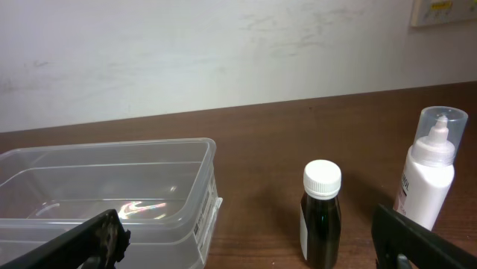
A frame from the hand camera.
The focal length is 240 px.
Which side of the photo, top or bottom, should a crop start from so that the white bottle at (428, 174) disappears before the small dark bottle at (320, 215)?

top

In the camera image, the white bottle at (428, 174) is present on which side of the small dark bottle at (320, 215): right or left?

right

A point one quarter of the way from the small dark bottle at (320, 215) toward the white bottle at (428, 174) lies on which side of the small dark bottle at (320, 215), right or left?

right

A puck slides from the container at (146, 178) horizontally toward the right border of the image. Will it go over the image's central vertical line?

yes

